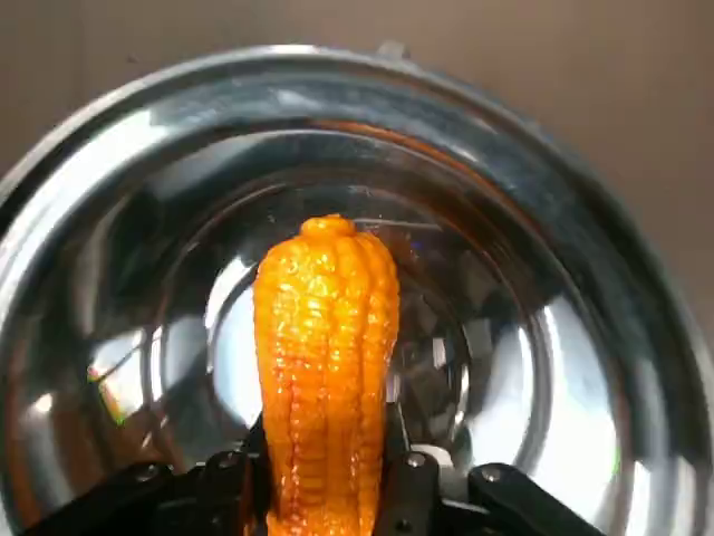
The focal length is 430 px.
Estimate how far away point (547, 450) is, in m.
0.174
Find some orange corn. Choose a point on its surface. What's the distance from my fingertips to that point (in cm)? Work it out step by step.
Where the fingertips would meet: pixel (334, 421), depth ≈ 15.6 cm
Orange corn: pixel (326, 284), depth ≈ 11.7 cm
Ahead = object depth - fingertip depth = 11.7 - 15.6 = -3.9 cm
Right of the fingertips ≈ 0.0 cm
Down from the fingertips ≈ -5.1 cm
Total distance = √(ahead² + right² + down²) = √((-3.9)² + 0.0² + (-5.1)²) = 6.4 cm
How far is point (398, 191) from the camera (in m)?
0.177
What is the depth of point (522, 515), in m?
0.087
